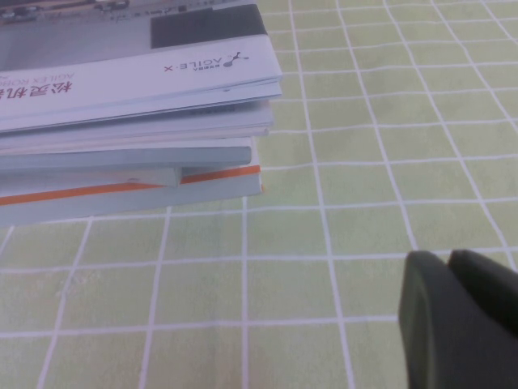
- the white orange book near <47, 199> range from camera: 29.6 cm.
